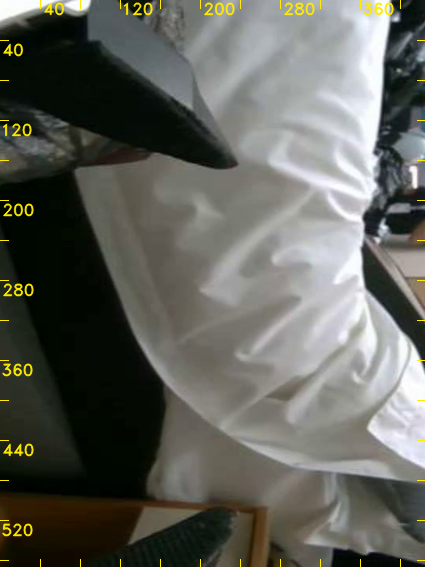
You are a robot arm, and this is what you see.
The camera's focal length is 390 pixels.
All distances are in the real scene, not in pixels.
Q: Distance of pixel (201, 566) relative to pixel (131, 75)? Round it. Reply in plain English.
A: About 0.11m.
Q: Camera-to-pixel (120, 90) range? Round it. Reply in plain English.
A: It's roughly 0.09m from the lens.
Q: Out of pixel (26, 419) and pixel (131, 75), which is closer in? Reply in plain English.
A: Pixel (131, 75) is in front.
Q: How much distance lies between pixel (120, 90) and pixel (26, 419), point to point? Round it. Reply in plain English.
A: Close to 0.63m.
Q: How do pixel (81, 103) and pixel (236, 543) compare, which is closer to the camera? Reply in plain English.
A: That's pixel (81, 103).
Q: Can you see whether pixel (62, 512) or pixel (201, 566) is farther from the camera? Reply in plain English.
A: Looks like pixel (62, 512).
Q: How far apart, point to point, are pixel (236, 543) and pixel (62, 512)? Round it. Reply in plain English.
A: I get 0.26m.
